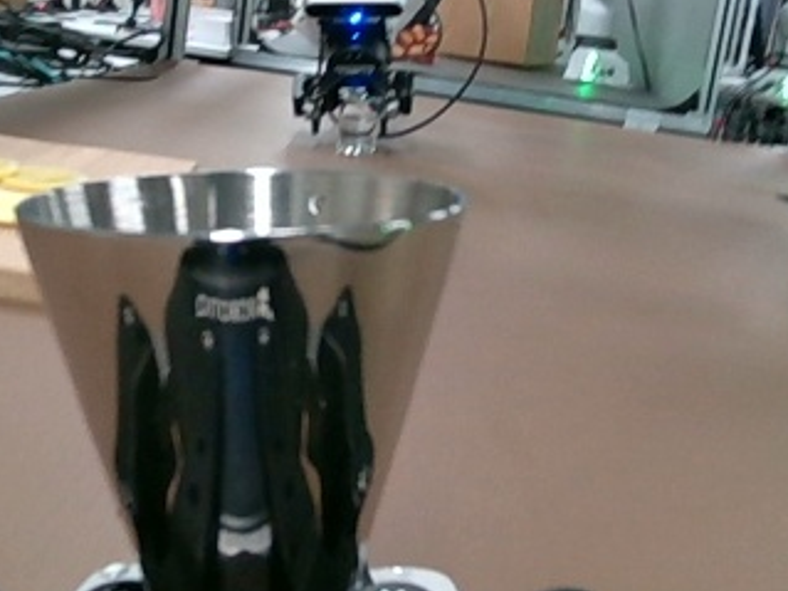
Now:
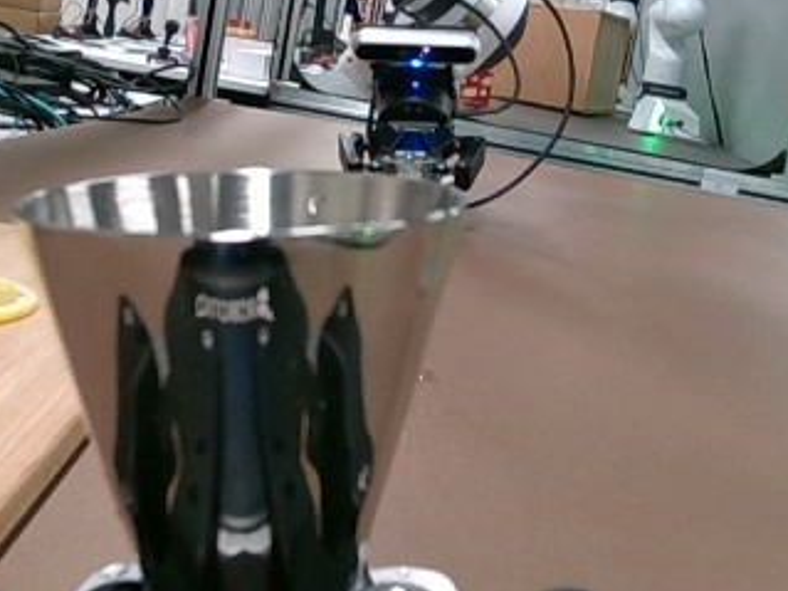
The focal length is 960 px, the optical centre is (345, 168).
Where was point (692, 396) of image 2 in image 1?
[549, 241]
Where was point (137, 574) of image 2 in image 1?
on the gripper
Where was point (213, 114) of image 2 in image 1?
[184, 72]
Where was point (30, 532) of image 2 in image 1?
hidden
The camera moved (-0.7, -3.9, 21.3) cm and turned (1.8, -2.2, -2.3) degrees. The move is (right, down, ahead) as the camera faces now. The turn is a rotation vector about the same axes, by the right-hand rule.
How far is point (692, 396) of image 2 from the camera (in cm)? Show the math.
In image 1: (549, 241)
Lens distortion: small
Without the rotation = (549, 241) rotated by (-1.8, 2.2, 2.3) degrees = (585, 281)
Parallax in y = 281 - 396 = -115 px
Pixels from centre = 281 - 168 = 113 px
Depth = (focal length * move down - pixels from centre * move ahead) / parallax = (960 * (-3.9) - 113 * 21.3) / (-115) = (-3744 - 2406.9) / (-115) = -6150.9 / (-115) = 53.5 cm
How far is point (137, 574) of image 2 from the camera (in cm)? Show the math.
In image 1: it moves with the camera, so can't triangulate
Depth: about 12.6 cm
